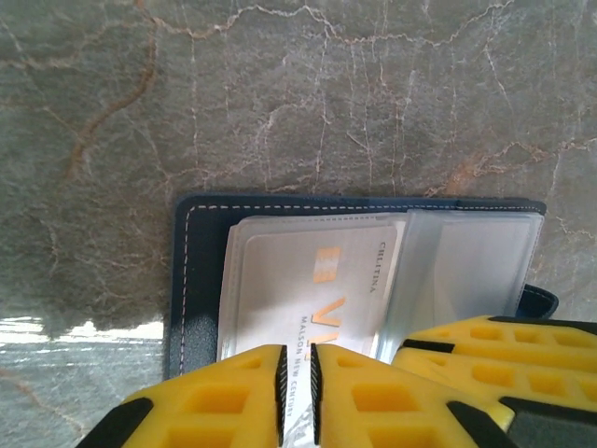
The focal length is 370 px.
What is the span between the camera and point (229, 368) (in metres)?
0.076

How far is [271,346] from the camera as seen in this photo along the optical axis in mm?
87

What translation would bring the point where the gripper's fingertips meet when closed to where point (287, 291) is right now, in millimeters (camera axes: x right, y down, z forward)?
(-3, -15, 12)

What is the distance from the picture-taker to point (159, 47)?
0.081 m

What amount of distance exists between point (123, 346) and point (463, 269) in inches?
4.82

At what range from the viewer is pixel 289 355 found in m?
0.113

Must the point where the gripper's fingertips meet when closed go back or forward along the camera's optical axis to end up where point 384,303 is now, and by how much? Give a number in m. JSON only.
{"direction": "forward", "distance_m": 0.034}

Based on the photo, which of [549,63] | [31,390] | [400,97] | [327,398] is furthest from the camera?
[549,63]

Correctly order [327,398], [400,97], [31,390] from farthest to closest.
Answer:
[400,97]
[31,390]
[327,398]

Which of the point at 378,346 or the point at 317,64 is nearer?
the point at 317,64

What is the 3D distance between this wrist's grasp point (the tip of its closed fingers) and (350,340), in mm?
36

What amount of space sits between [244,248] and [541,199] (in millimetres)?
145

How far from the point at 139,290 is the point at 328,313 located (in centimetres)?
5.6

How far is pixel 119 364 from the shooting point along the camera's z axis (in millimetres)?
100

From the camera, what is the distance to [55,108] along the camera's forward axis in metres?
0.076

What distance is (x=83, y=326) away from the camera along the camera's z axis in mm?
92

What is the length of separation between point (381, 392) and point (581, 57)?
0.160 metres

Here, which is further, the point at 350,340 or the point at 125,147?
the point at 350,340

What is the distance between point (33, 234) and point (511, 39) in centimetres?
15.7

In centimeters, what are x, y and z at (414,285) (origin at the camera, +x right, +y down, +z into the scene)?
(4.4, 2.2, 13.2)

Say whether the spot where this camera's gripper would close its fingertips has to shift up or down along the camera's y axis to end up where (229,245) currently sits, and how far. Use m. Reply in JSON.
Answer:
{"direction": "up", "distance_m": 0.029}

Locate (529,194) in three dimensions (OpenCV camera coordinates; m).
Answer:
(0.104, -0.013, 0.161)

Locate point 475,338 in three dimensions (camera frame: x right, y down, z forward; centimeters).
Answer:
(6.2, 3.9, 12.5)

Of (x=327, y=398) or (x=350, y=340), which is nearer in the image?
(x=327, y=398)

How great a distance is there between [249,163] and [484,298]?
12.1 cm

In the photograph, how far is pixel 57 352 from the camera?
0.091 m

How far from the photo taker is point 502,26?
123 millimetres
